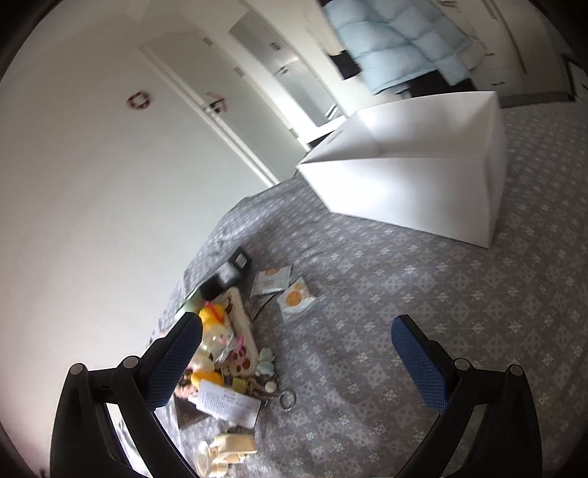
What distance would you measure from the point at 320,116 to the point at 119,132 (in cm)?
203.0

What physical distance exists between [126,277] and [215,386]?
1111mm

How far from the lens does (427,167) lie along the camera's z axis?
0.17 meters

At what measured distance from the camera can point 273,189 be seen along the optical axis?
0.72 meters

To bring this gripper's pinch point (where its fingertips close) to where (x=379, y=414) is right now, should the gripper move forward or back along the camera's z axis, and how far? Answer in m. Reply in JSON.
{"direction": "forward", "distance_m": 0.025}

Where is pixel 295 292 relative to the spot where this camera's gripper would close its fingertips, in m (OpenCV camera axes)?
(0.000, 0.028, 0.197)

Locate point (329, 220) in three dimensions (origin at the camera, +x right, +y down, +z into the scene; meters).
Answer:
(0.064, -0.051, 0.405)

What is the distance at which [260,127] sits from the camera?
187.0 centimetres

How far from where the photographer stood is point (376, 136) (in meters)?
0.41

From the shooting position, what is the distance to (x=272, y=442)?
19.7 cm

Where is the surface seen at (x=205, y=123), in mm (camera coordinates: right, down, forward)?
(-686, -969, 1471)

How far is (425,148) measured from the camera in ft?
1.11

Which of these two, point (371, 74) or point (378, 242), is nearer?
point (378, 242)

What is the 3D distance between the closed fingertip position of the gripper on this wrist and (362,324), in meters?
0.14

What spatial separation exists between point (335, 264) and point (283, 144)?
2064 mm

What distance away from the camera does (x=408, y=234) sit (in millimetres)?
272

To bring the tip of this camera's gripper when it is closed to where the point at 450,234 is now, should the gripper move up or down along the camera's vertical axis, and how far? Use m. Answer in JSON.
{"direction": "up", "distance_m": 0.053}

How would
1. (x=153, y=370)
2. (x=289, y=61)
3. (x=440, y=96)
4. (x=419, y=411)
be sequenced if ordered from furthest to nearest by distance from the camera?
(x=289, y=61) > (x=440, y=96) > (x=419, y=411) > (x=153, y=370)

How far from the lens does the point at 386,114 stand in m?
0.35

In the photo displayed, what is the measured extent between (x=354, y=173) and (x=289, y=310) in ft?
0.66

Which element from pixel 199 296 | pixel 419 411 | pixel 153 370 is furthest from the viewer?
pixel 199 296

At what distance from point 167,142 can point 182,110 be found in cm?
32.5

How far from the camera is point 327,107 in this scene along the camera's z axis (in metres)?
2.28

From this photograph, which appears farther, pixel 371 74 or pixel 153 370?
pixel 371 74

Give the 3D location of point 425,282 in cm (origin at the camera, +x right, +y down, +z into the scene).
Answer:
(14.3, 3.7, 21.5)

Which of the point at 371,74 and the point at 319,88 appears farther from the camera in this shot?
the point at 319,88

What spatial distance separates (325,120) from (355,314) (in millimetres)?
2533
